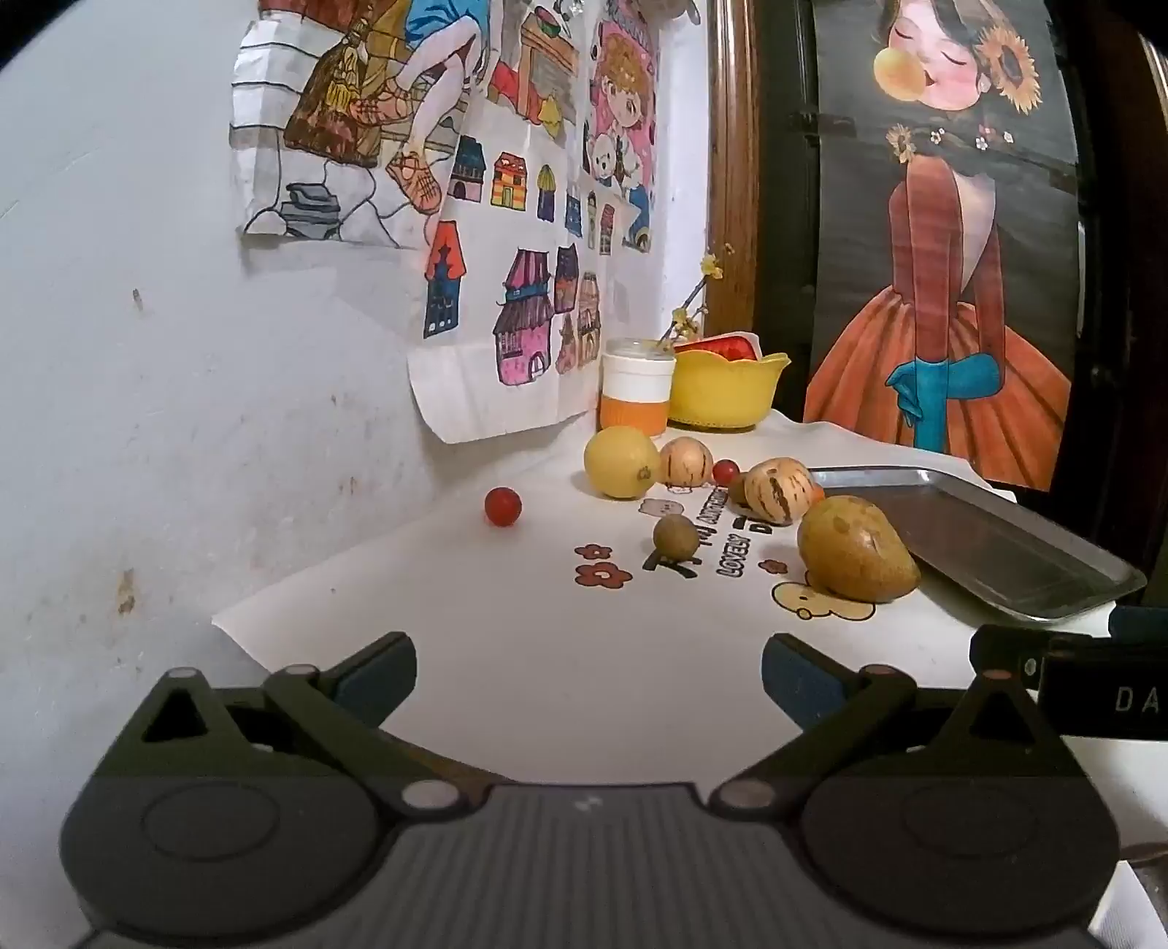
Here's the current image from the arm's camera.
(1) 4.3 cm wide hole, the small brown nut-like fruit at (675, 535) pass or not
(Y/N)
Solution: Y
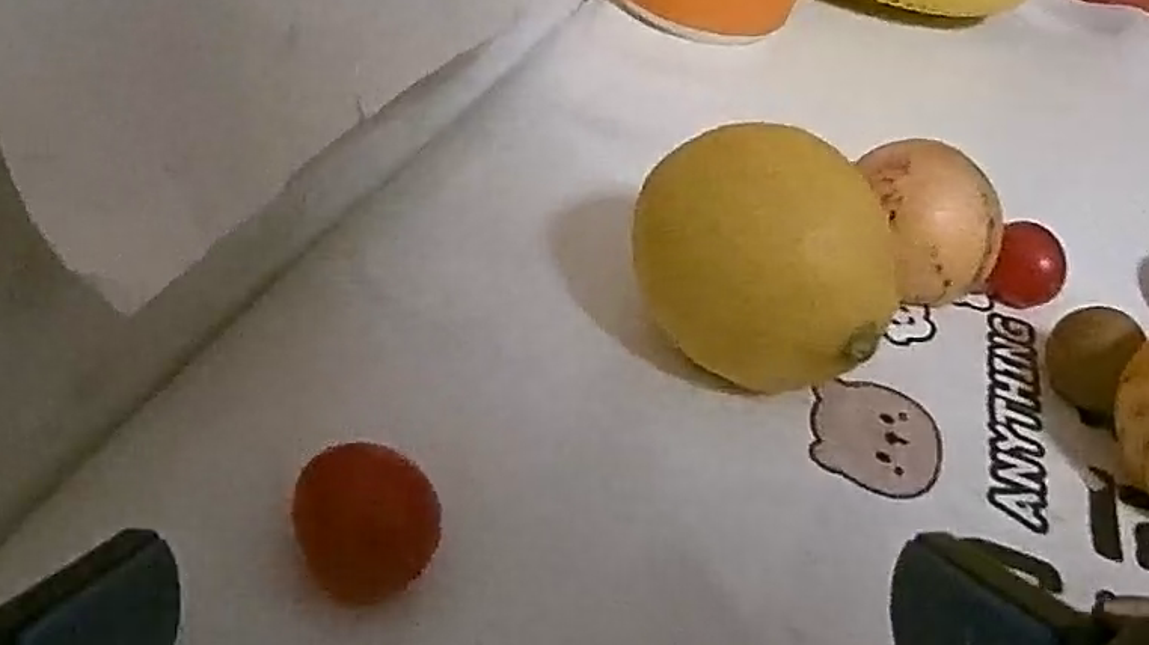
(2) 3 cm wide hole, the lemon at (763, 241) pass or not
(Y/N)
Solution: N
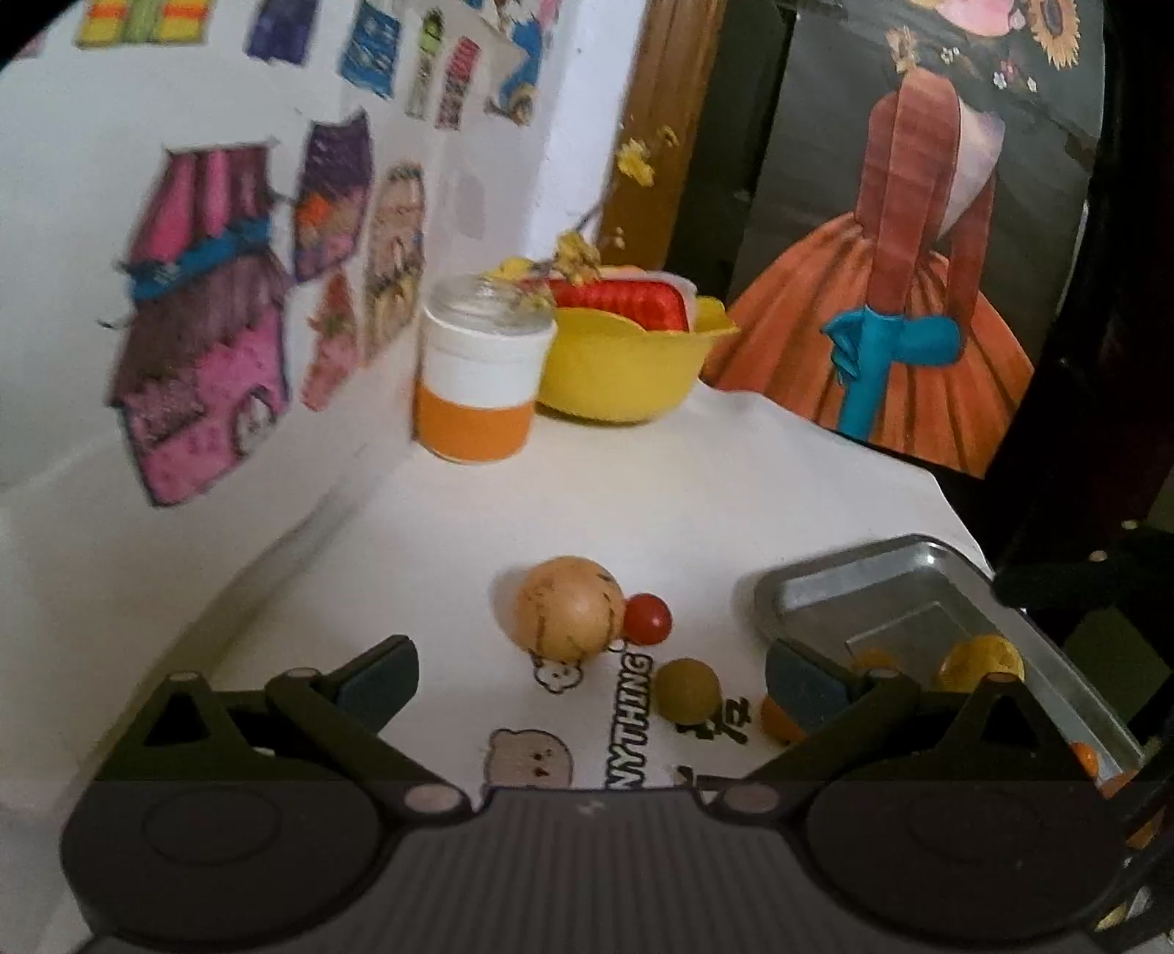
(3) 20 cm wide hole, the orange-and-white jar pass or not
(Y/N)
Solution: Y
